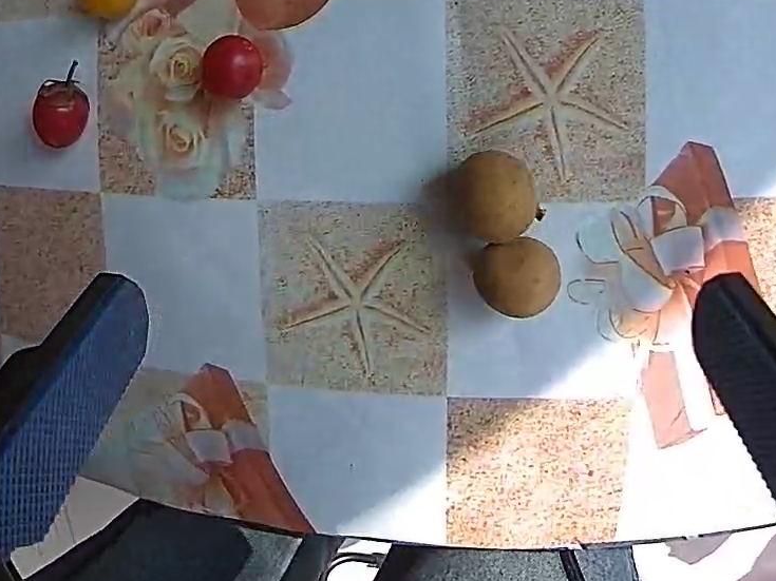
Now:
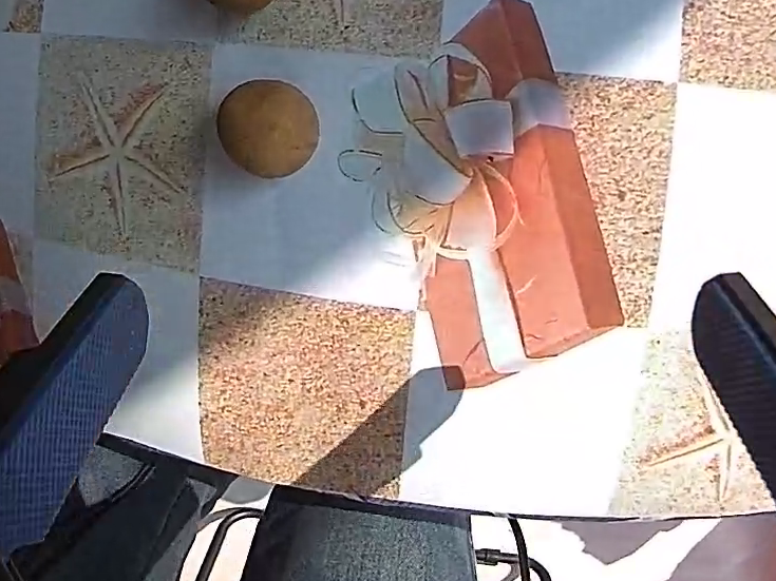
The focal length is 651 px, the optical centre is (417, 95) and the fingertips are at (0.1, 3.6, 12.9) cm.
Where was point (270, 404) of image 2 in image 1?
[512, 487]
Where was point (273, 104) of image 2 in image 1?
[532, 262]
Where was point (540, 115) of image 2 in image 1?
[722, 234]
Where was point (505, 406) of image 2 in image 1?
[700, 455]
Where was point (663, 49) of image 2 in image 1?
out of view
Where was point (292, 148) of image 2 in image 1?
[549, 294]
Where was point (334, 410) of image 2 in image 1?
[567, 482]
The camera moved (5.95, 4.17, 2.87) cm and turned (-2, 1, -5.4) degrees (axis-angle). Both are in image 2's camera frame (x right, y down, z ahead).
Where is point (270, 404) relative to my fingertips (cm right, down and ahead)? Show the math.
Same point in image 1: (512, 487)
Lens distortion: too large to triangulate
Estimated depth ≈ 17.1 cm
Right of the camera ≈ -4.3 cm
Down from the camera ≈ 9.0 cm
From the fingertips = (right, down, depth) - fingertips = (-4.3, 9.0, 17.1) - (0.1, 3.6, 12.9) = (-4.4, 5.4, 4.2) cm
If I closed now, would that point be between the fingertips? no
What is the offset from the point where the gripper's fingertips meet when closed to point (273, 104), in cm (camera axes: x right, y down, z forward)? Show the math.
Same point in image 1: (532, 262)
Lens distortion: small
Corrected for the turn = (532, 262) rotated by (2, -1, 5.4) degrees = (504, 247)
Disparity in x = 504 - 273 = 231 px
Pixels from centre = 504 - 417 = 87 px
Depth = (focal length · move right - pixels from centre · move ahead) / disparity = (651 · 5.95 - 87 · 2.87) / 231 = (3873.45 - 249.69) / 231 = 3623.76 / 231 = 15.7 cm
Right of the camera = (x - centre x) · depth / focal length = (273 - 417) · 15.7 / 651 = -3.5 cm
Down from the camera = (y - centre y) · depth / focal length = (104 - 95) · 15.7 / 651 = 0.2 cm
From the fingertips = (right, down, depth) - fingertips = (-3.5, 0.2, 15.7) - (0.1, 3.6, 12.9) = (-3.6, -3.4, 2.8) cm
If I closed now, would that point be between the fingertips? no
